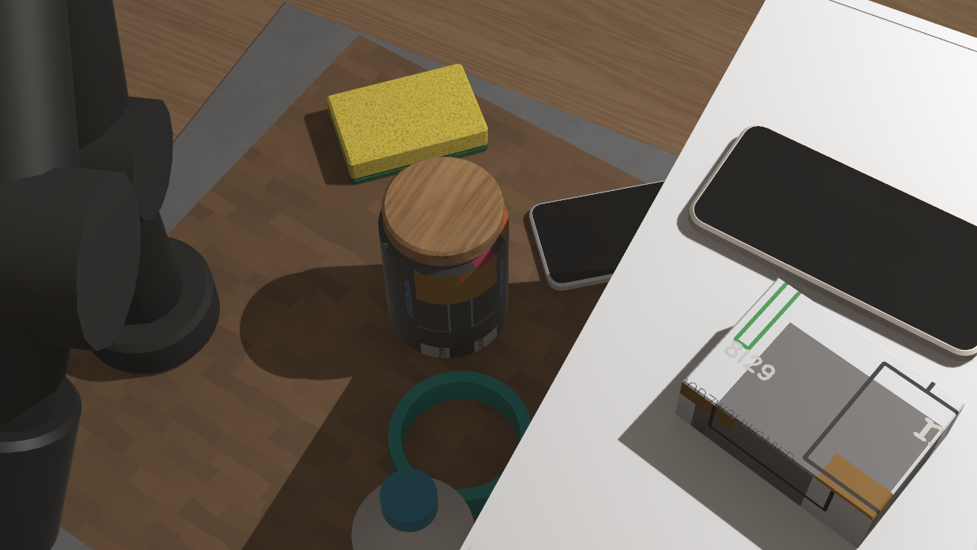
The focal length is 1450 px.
Euclidean the jar seen at (445, 256)–the sponge seen at (407, 122): 20.9 centimeters
pixel (965, 28) depth estimate: 221.4 centimeters
distance from camera to the box seen at (817, 410): 59.5 centimeters
shallower of the sponge seen at (407, 122) and the jar seen at (445, 256): the jar
distance camera to the phone seen at (846, 237): 66.9 centimeters
camera-to-pixel (910, 536) distance: 59.7 centimeters
